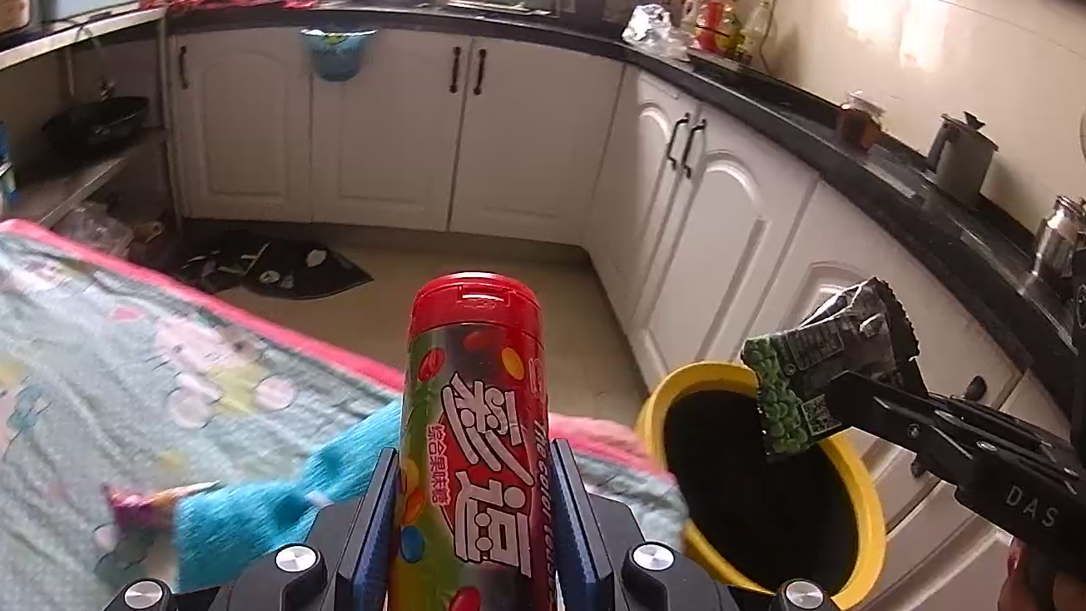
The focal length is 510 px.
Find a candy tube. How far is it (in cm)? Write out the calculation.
Pixel: (476, 469)
Edge pixels: (400, 474), (547, 471)
Size in pixels = sqrt((547 - 400)^2 + (474 - 471)^2) = 147 px
True size ≈ 3.0 cm
Depth = focal length * true size / size in pixels = 510 * 3.0 / 147 = 10.4 cm
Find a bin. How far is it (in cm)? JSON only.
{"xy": [870, 520], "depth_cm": 34.1}
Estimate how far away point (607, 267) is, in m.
1.346
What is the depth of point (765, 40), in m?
1.200
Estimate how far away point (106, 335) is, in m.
0.313
